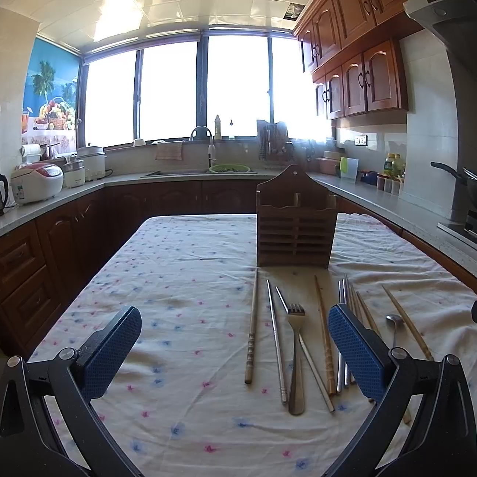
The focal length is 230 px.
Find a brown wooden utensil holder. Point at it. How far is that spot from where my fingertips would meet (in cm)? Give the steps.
Where the fingertips would meet: pixel (232, 300), depth ≈ 13.1 cm
Brown wooden utensil holder: pixel (295, 228), depth ≈ 38.4 cm
Forward = object depth - fingertip depth = 38.4 - 13.1 = 25.3 cm
Right of the fingertips ≈ 11.0 cm
Down from the fingertips ≈ -5.7 cm
Distance = sqrt(forward^2 + right^2 + down^2) = sqrt(25.3^2 + 11.0^2 + (-5.7)^2) = 28.2 cm
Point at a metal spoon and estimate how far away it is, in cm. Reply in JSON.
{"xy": [396, 323], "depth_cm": 24.5}
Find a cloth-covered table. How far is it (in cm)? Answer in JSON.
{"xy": [178, 279], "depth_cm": 37.1}
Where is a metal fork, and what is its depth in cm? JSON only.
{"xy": [296, 352], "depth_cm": 22.7}
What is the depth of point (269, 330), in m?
0.263
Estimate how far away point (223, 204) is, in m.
1.468
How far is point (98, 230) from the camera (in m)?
1.323
